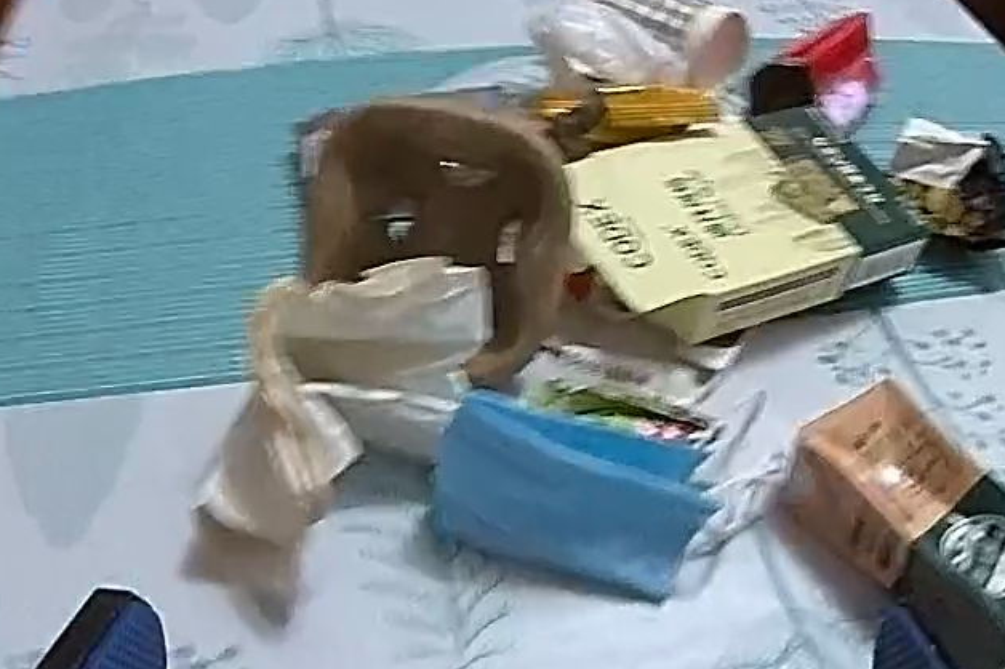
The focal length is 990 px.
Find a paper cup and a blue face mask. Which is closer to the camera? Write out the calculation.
Paper cup: at (661, 15), depth ≈ 51.4 cm
Blue face mask: at (568, 506), depth ≈ 31.3 cm
Comparison: 31.3 < 51.4
Closer: blue face mask
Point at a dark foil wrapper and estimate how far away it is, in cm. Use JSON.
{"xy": [954, 181], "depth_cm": 42.6}
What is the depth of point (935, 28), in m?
0.631
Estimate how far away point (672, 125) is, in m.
0.427
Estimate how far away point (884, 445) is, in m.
0.321
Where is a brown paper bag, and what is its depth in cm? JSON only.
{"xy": [436, 207], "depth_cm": 39.0}
